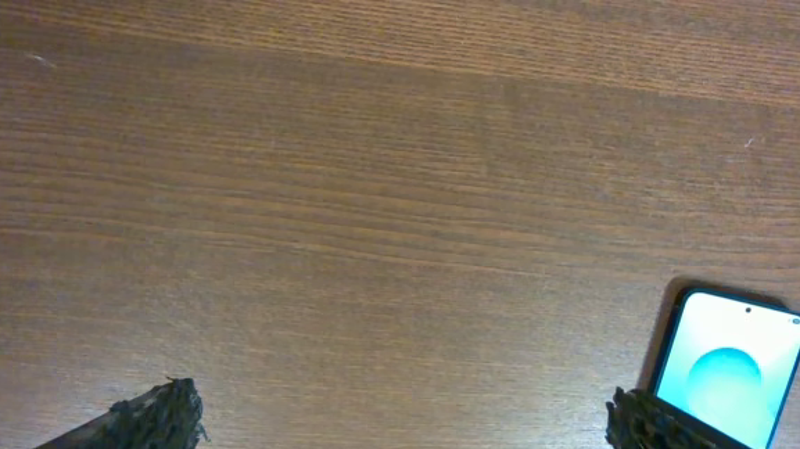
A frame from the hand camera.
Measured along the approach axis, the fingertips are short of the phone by 13.5 cm.
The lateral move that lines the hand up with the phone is 18.5 cm right.
